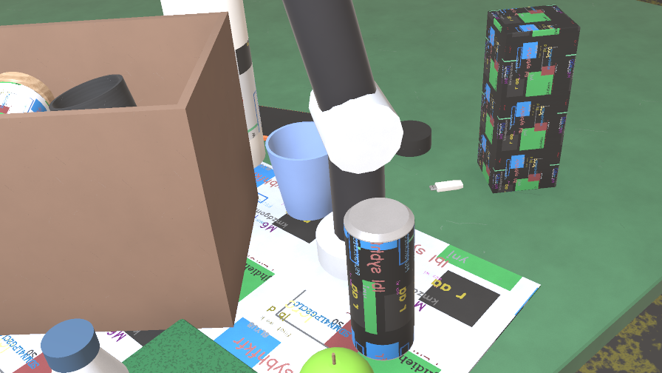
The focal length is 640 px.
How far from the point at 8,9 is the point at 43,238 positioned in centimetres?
108.6

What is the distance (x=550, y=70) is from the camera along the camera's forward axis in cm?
64.1

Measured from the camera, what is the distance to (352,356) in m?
0.474

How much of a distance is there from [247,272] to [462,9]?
0.784 m

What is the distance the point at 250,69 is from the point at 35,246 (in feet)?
1.046

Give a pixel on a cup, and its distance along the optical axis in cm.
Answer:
(301, 175), 65.6 cm

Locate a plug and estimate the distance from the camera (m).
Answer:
[447,186], 0.730 m

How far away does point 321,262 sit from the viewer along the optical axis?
0.627m

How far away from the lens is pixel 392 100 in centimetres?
92.6

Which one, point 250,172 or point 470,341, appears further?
point 250,172

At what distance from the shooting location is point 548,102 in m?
0.662

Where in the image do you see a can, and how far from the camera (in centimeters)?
[380, 277], 47.8 centimeters

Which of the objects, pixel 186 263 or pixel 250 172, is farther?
pixel 250 172

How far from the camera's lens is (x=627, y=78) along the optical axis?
930mm

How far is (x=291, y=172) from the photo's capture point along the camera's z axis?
656 mm

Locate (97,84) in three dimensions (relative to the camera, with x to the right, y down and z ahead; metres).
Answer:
(-0.213, -0.093, 0.587)

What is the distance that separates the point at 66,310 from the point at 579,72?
771mm

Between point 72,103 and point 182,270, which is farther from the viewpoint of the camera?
point 72,103

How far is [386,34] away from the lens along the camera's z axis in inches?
44.69

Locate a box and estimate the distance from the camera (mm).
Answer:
[525, 96], 656 mm

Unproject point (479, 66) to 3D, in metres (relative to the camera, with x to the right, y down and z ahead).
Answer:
(0.231, -0.185, 0.998)
